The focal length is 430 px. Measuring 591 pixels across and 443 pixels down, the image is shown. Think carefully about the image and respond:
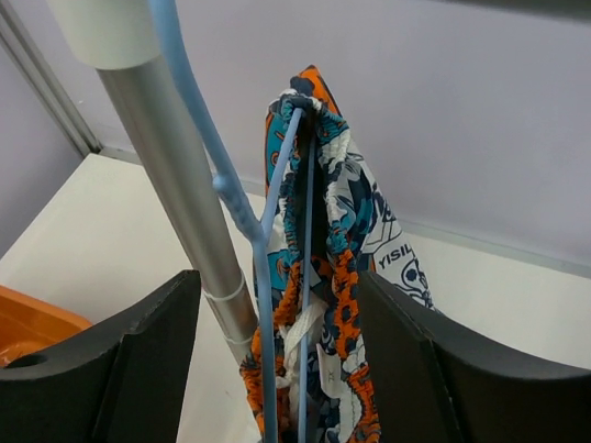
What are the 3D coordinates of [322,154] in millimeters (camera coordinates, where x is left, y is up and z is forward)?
(-15, 38, 248)

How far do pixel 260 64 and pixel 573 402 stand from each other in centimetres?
47.6

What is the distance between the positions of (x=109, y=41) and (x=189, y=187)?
5.6 centimetres

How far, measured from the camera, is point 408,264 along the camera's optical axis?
47.0 centimetres

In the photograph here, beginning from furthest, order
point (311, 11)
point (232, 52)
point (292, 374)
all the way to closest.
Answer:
point (232, 52) → point (311, 11) → point (292, 374)

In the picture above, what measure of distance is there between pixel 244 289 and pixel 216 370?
323 mm

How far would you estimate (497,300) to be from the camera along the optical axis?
0.52 m

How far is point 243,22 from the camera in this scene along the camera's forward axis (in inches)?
17.29

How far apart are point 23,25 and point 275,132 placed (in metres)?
0.53

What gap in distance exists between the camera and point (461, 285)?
0.54m

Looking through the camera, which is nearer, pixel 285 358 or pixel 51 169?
pixel 285 358

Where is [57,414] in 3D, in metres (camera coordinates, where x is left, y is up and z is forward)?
(0.032, -0.026, 0.055)

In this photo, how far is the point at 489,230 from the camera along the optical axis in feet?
1.84

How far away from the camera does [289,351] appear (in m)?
0.23

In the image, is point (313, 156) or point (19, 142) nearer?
point (313, 156)

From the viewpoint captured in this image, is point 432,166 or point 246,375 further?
point 432,166

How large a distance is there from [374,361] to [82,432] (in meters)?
0.08

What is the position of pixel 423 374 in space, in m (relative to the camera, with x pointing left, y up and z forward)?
(-0.024, -0.029, 0.081)

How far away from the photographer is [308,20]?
0.41 m

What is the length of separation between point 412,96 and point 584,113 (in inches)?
5.95

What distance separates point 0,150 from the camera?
2.028 feet

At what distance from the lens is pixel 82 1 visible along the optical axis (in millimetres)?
81

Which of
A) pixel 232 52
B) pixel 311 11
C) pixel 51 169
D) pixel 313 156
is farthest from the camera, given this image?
pixel 51 169
